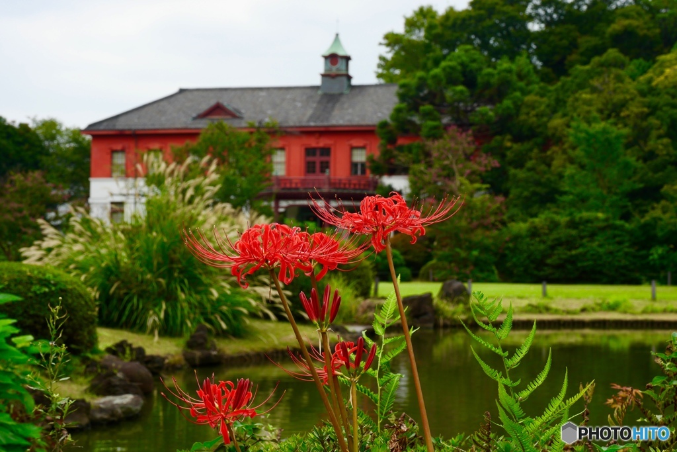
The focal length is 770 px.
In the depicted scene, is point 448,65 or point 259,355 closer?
point 259,355

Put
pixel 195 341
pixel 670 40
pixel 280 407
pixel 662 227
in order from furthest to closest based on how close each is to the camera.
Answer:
1. pixel 670 40
2. pixel 662 227
3. pixel 195 341
4. pixel 280 407

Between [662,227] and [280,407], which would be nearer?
[280,407]

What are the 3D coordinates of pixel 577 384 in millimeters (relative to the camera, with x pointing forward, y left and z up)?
(8414, -2598, -1725)

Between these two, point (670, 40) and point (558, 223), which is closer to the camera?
point (558, 223)

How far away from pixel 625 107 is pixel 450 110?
6428 millimetres

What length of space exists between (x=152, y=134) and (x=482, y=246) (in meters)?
17.9

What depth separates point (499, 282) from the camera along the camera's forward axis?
24.0 metres

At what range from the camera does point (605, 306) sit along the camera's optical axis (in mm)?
16469

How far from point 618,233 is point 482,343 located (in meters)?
23.2

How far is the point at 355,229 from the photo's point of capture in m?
2.09

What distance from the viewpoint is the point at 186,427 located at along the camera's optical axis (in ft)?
22.8

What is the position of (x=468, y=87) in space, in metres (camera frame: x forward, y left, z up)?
(30.58, -5.13, 5.48)

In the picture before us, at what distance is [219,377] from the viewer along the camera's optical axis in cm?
920

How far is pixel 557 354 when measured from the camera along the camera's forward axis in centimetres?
1105

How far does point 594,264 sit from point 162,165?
1595 centimetres

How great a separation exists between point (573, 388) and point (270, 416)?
3282mm

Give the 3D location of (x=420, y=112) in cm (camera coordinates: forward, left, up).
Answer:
(2886, -307, 424)

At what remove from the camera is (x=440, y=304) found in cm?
1539

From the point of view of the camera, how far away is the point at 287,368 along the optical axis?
1038cm

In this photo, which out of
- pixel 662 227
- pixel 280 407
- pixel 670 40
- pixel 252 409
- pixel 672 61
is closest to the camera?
pixel 252 409

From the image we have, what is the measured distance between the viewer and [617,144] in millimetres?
24844

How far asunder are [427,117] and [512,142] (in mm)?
3543
